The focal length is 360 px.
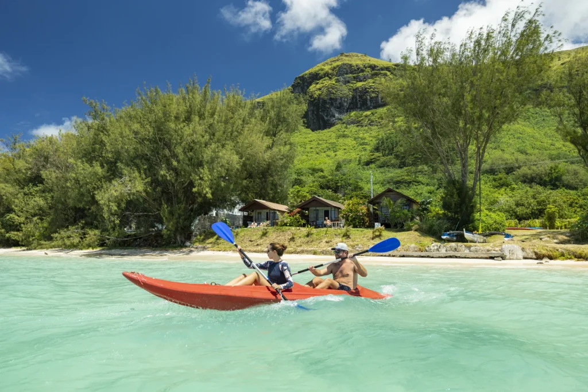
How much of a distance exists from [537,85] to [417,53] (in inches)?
261

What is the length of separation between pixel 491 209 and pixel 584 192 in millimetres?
10117

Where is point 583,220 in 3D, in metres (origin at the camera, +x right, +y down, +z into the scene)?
(14.17, 1.21, 17.67)

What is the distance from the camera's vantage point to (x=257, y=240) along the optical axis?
22.3m

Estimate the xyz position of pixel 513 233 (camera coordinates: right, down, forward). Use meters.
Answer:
(13.53, 2.30, 22.22)

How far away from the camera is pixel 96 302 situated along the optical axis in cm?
826

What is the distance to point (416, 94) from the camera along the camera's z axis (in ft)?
69.8

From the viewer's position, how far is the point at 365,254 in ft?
63.5

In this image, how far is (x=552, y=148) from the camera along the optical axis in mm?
47656

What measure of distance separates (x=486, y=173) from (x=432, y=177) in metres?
6.35

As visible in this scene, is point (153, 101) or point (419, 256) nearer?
point (419, 256)

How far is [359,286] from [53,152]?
2802 centimetres

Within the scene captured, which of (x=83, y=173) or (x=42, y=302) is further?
(x=83, y=173)

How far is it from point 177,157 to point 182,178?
150cm

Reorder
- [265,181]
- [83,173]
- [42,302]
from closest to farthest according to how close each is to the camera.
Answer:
[42,302]
[83,173]
[265,181]

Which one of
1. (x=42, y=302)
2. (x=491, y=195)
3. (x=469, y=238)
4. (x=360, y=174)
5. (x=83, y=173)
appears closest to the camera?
(x=42, y=302)

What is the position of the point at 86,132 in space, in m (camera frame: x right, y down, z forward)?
(-14.34, -4.40, 24.92)

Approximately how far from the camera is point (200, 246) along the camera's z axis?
22.9 metres

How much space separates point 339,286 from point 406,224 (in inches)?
608

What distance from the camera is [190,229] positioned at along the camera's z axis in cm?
2447

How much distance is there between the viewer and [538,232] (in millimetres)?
21281

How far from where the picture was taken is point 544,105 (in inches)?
779

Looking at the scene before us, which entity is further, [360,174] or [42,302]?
[360,174]
